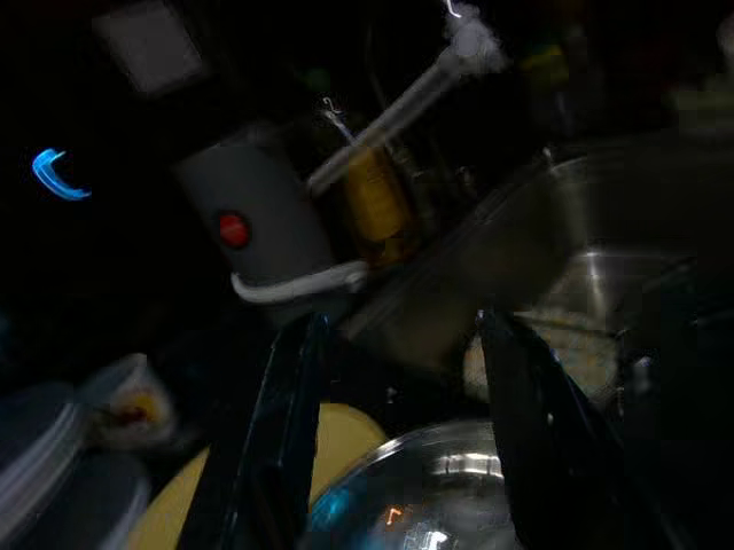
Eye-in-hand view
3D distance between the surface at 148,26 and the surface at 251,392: 55.2 centimetres
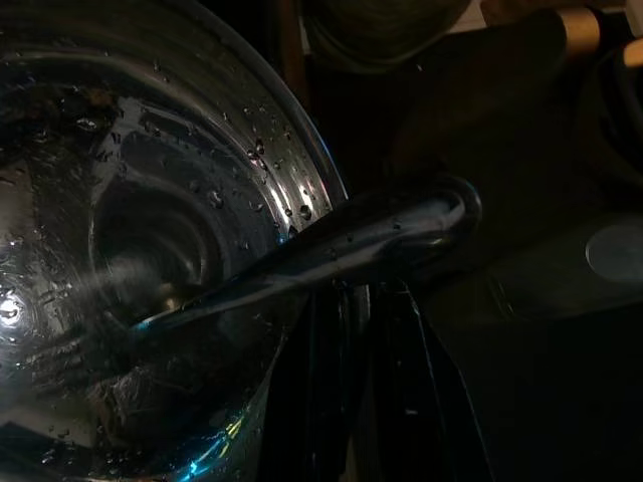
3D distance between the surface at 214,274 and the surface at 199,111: 5.6 centimetres
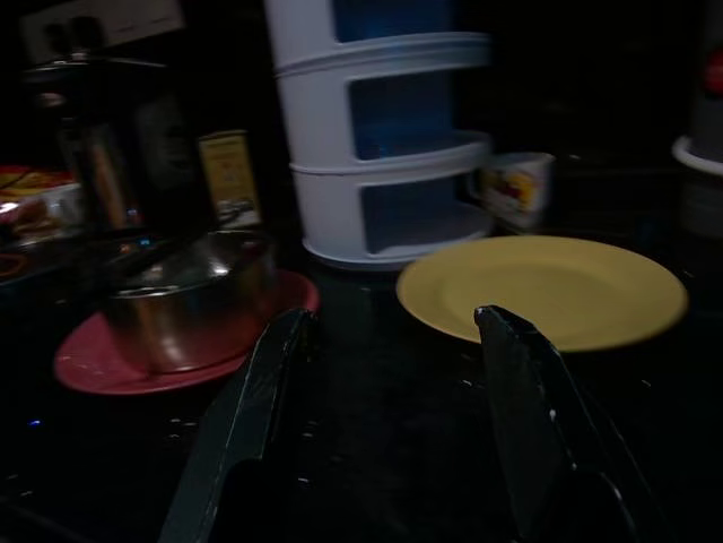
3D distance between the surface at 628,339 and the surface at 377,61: 30.3 centimetres
